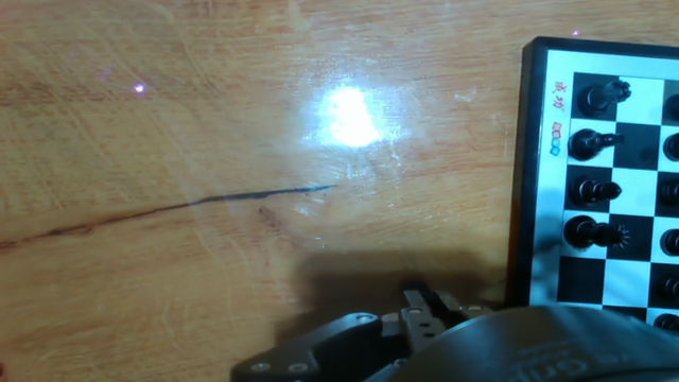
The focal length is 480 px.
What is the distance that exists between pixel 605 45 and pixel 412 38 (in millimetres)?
95

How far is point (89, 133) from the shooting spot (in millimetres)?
247

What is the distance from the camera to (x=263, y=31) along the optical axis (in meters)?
0.25

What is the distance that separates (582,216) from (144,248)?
0.22 metres

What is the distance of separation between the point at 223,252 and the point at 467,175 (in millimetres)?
133

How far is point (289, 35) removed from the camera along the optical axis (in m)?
0.25

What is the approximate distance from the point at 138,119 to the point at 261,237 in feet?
0.29

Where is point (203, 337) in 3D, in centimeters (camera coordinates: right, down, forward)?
(-7.4, 7.5, 24.8)

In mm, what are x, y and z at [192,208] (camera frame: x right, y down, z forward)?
(-79, 8, 248)

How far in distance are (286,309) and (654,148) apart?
200 mm

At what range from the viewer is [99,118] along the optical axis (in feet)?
0.81

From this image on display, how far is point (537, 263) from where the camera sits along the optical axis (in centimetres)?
23.6

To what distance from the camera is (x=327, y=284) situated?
0.817ft

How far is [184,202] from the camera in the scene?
24.8 centimetres

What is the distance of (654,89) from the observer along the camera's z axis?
0.24 m

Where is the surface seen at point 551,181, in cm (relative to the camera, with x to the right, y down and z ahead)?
(10.0, -0.5, 23.6)

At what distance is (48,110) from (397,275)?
0.649 ft

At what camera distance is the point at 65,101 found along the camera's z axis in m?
0.25
